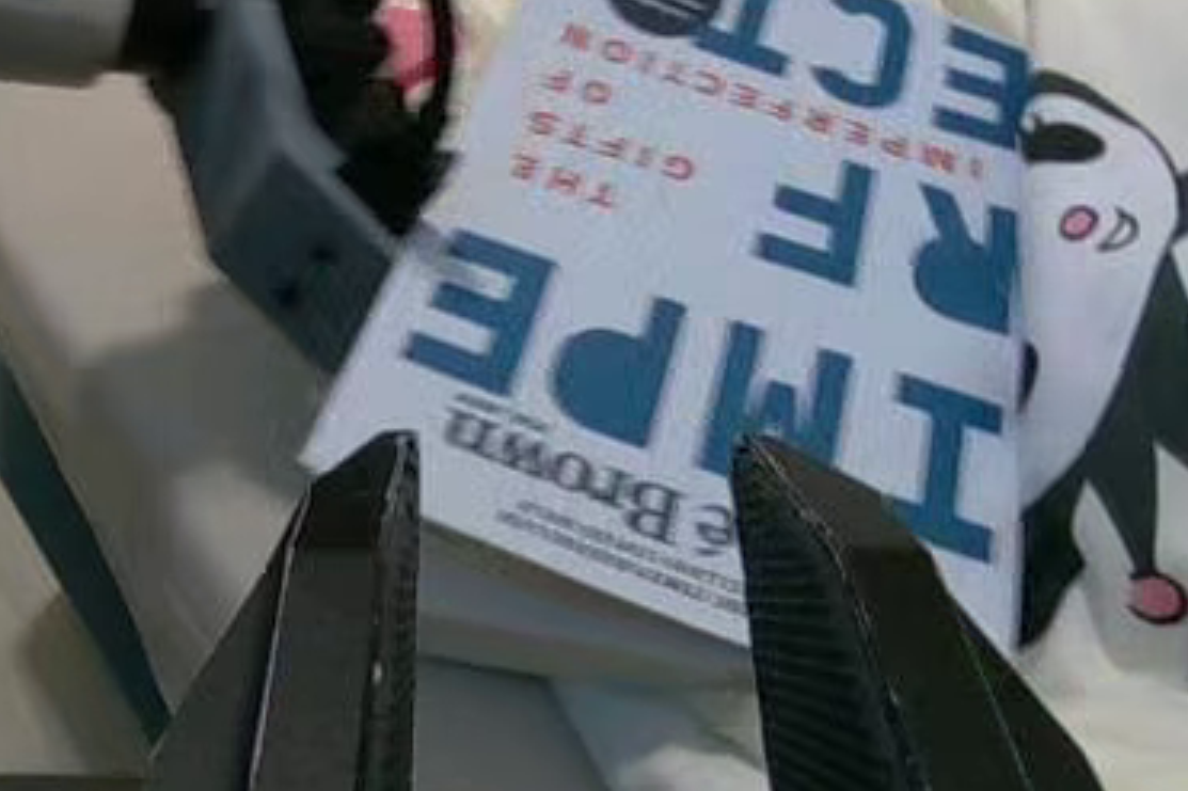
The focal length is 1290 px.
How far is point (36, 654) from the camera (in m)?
1.024
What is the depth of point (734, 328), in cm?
26.0
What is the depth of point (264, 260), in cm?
28.3
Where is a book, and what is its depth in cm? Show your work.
Location: (722, 219)
Opposite edges: (454, 169), (1016, 404)
Span in pixels = √((1016 - 454)² + (404 - 169)²) = 609 px
Real span ≈ 12.3 cm
Distance from the camera = focal length · real span / span in pixels = 1290 · 12.3 / 609 = 26.1 cm
